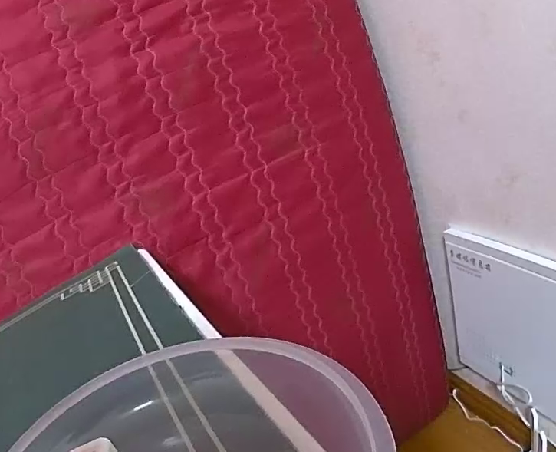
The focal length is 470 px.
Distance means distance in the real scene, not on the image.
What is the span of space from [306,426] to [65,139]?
1.802 ft

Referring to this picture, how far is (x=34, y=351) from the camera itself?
43.3cm

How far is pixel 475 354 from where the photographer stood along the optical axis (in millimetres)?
908

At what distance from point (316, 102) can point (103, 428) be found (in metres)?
0.63

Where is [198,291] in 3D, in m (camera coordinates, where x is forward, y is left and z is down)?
(0.719, 0.123, 0.099)

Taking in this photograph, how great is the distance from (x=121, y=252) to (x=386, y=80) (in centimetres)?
55.0

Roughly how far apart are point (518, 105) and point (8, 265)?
0.76 meters

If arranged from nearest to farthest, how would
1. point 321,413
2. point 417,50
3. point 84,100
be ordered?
point 321,413, point 84,100, point 417,50

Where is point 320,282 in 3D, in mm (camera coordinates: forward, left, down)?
(817, -74, 96)

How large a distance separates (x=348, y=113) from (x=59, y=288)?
534 mm

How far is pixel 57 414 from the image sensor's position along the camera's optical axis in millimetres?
249

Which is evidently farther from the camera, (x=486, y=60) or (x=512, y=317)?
(x=512, y=317)

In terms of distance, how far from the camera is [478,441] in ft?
3.05

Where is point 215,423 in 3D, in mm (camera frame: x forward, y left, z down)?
(251, 36, 111)

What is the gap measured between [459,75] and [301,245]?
1.252 ft

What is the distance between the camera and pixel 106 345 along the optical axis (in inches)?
15.30

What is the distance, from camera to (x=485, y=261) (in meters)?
0.79

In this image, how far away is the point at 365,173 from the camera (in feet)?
2.71

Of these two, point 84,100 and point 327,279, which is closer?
point 84,100

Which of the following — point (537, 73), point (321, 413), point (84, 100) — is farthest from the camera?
point (84, 100)

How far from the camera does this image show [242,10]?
691 millimetres

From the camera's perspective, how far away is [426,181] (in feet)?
2.82

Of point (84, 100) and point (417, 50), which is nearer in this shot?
point (84, 100)
